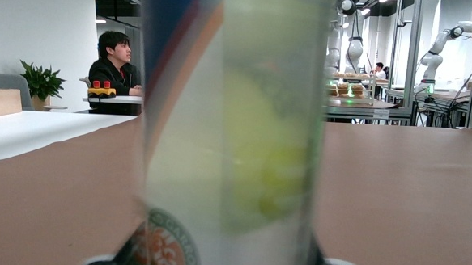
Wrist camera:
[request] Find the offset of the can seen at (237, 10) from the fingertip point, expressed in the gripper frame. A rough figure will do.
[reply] 9mm to the right, 100mm up, 76mm back
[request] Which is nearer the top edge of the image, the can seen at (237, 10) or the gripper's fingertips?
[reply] the can seen at (237, 10)
